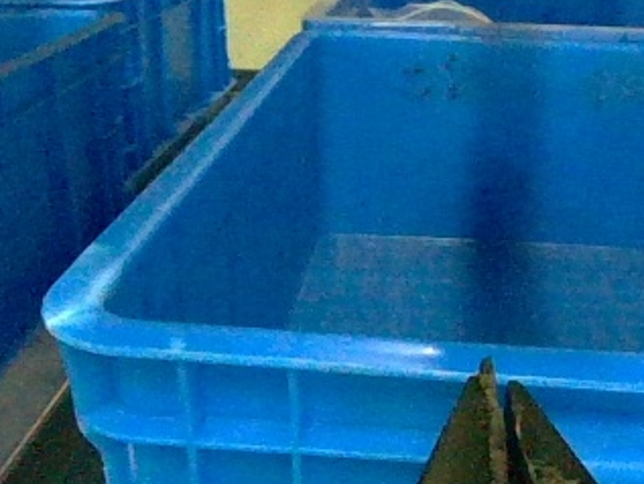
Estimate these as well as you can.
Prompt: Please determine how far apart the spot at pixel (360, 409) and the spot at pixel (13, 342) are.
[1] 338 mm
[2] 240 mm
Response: [1]

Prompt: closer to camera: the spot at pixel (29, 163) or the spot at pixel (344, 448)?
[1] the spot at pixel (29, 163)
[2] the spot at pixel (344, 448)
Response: [2]

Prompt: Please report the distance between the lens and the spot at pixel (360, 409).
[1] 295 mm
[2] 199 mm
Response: [2]

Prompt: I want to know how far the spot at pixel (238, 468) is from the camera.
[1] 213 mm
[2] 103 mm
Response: [1]

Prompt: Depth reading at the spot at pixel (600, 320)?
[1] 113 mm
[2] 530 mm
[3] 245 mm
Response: [2]

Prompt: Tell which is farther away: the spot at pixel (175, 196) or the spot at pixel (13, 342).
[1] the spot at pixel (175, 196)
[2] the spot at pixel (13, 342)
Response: [2]

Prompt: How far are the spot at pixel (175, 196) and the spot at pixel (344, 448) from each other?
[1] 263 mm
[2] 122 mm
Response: [2]

